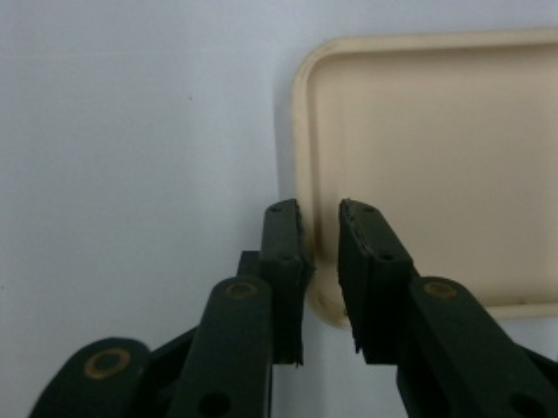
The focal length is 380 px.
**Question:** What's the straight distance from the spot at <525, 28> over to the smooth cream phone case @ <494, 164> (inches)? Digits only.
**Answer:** 1.6

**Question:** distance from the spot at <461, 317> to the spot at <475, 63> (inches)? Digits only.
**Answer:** 3.2

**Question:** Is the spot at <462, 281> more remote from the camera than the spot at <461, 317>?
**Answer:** Yes

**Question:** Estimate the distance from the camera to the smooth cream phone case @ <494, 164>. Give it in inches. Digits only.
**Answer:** 4.4

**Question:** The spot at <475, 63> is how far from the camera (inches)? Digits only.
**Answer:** 4.3

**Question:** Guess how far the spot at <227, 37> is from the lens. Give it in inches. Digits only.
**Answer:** 4.3

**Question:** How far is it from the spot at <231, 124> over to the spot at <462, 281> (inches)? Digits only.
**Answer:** 3.4

